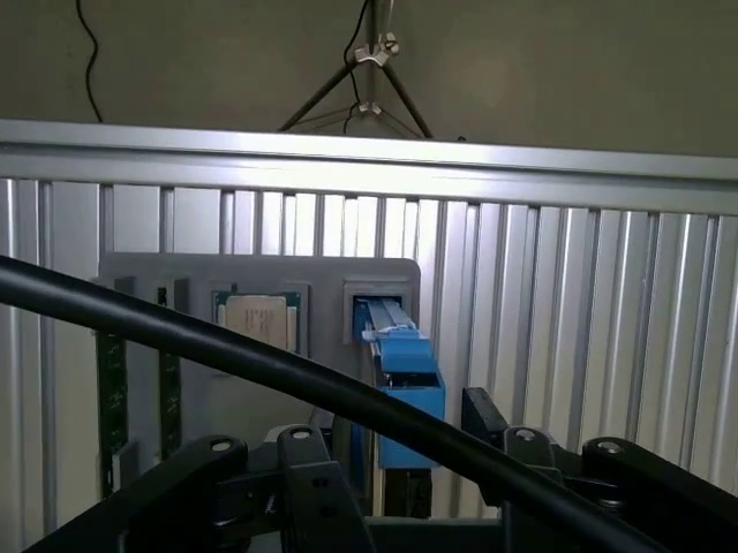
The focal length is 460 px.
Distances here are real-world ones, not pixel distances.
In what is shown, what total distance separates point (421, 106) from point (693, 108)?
0.708 m

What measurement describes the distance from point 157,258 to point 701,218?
1.184 ft

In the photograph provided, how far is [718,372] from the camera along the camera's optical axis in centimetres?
31.0

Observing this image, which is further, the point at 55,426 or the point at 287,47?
the point at 287,47

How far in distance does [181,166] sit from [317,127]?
811 millimetres

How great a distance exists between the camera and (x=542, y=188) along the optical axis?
0.978ft

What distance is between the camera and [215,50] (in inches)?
43.58

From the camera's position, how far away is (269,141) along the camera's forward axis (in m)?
0.291

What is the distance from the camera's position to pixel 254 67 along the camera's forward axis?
1111 mm

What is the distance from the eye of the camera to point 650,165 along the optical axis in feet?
0.974

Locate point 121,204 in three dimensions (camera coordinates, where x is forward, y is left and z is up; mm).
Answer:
(292, 160, 50)

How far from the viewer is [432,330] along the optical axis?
302 millimetres

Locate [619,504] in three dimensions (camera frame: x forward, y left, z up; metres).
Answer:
(0.093, -0.052, -0.046)

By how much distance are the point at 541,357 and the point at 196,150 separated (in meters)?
0.266

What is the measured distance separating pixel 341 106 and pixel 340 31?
220 millimetres

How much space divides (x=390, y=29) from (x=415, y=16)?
0.073 meters

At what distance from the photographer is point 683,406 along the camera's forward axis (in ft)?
1.021

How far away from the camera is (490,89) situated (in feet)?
3.742

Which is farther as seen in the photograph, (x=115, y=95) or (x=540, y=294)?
(x=115, y=95)

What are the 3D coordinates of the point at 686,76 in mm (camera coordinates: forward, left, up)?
(1158, -821, 529)

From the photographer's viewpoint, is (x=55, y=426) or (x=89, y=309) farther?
(x=55, y=426)

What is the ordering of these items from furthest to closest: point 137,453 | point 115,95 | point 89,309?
point 115,95, point 137,453, point 89,309

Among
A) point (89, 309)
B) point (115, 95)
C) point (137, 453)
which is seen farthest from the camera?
point (115, 95)
